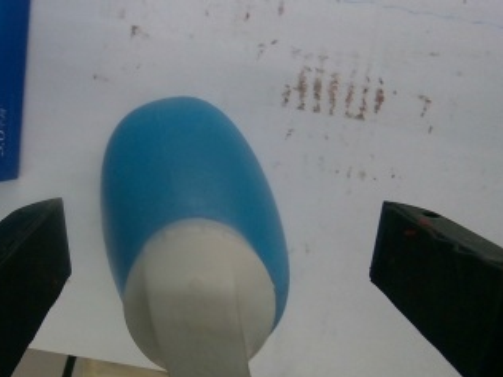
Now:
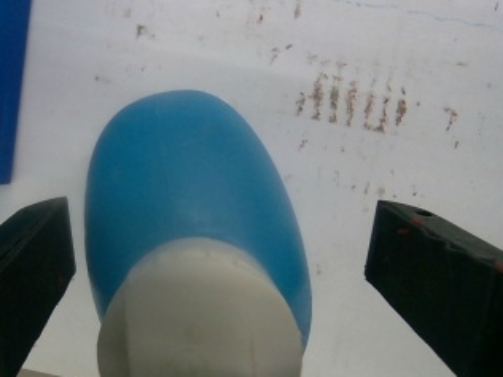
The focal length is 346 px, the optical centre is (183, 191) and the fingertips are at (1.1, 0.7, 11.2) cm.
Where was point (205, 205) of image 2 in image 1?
[201, 193]
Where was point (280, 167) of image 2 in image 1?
[269, 155]
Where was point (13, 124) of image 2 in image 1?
[18, 123]
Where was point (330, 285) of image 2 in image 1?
[317, 262]
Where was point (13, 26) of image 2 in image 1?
[15, 30]
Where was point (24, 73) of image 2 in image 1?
[26, 74]
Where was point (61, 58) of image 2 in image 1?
[60, 58]
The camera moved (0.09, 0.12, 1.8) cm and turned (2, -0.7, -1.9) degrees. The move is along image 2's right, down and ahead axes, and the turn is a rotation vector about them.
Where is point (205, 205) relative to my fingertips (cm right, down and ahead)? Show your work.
In image 1: (201, 193)
Lens distortion: small
With the camera's turn undone = (201, 193) rotated by (-2, 0.7, 1.9) degrees = (205, 206)
Shift in y = 206 − 205 = 1 px, too small to triangulate
Depth ≈ 8.4 cm
Right of the camera = (x − centre x) × depth ÷ focal length = (205 − 183) × 8.4 ÷ 346 = 0.5 cm
Down from the camera = (y − centre y) × depth ÷ focal length = (205 − 191) × 8.4 ÷ 346 = 0.3 cm
Offset = (right, down, depth) − fingertips = (0.5, 0.3, 8.4) − (1.1, 0.7, 11.2) = (-0.6, -0.4, -2.8) cm
Between the fingers? maybe
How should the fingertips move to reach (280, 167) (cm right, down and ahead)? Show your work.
In image 1: (269, 155)
Lens distortion: small
With the camera's turn undone = (269, 155) rotated by (-2, 0.7, 1.9) degrees = (274, 170)
Shift in x = 274 − 280 = -6 px, too small to triangulate
Depth ≈ 23.4 cm
Right of the camera = (x − centre x) × depth ÷ focal length = (280 − 183) × 23.4 ÷ 346 = 6.6 cm
Down from the camera = (y − centre y) × depth ÷ focal length = (167 − 191) × 23.4 ÷ 346 = -1.6 cm
Offset = (right, down, depth) − fingertips = (6.6, -1.6, 23.4) − (1.1, 0.7, 11.2) = (5.5, -2.3, 12.2) cm
Between the fingers? no
